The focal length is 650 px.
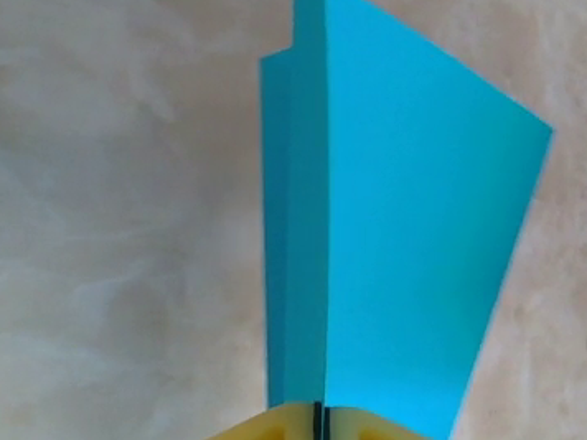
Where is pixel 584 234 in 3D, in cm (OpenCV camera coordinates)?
(19.3, 1.0, 42.2)

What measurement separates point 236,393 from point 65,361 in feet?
0.205

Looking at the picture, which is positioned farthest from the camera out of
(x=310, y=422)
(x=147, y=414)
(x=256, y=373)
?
(x=256, y=373)

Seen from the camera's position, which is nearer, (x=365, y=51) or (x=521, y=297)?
(x=365, y=51)

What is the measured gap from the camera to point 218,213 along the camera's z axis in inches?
8.68

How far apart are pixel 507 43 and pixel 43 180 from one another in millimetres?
278

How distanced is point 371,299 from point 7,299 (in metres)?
0.104

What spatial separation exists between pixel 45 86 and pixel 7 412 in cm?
8.8

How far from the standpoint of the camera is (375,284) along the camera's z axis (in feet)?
0.396

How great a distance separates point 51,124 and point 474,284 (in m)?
0.122

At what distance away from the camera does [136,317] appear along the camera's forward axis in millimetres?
198

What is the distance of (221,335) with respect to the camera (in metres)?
0.219

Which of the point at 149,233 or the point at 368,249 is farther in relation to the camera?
the point at 149,233

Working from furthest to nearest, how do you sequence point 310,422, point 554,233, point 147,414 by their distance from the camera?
point 554,233
point 147,414
point 310,422

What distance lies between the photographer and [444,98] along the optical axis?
12.4 cm

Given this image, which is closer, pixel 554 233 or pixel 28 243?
pixel 28 243

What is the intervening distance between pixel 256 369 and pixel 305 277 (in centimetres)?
12.1

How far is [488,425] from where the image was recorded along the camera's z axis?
1.086ft

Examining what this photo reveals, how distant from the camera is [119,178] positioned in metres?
0.196

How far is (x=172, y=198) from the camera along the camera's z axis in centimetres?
20.8

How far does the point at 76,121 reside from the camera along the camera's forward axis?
0.187m

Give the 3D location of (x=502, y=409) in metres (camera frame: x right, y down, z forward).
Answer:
(0.110, 0.100, 0.341)

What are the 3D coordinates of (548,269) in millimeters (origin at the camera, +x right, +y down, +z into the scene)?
(153, 30, 385)
